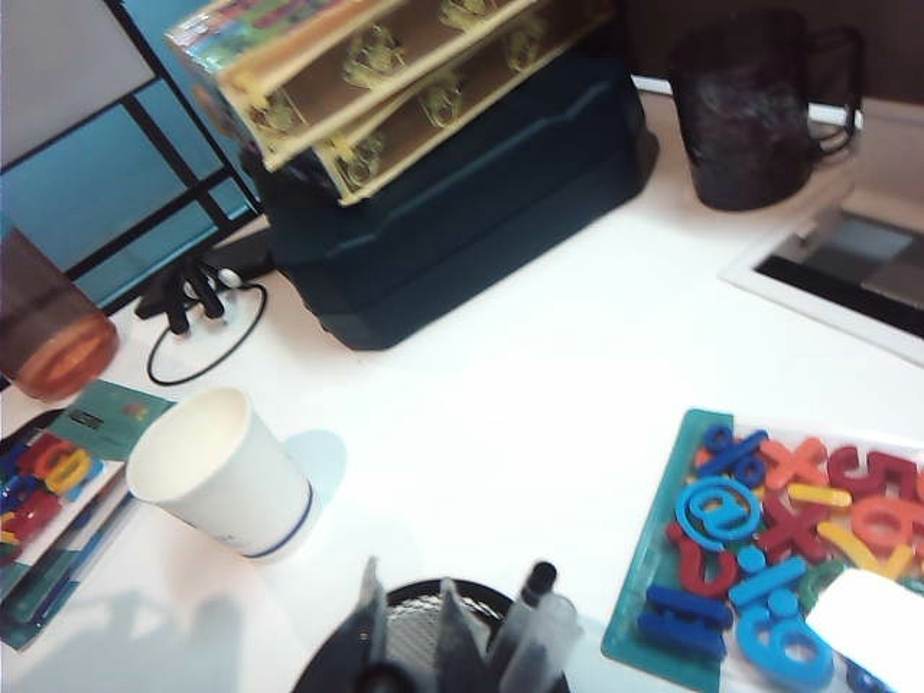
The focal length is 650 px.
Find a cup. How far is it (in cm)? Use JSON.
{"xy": [238, 461], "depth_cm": 32.4}
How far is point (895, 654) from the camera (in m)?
0.22
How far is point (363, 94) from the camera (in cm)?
42.4
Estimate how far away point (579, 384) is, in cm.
37.8
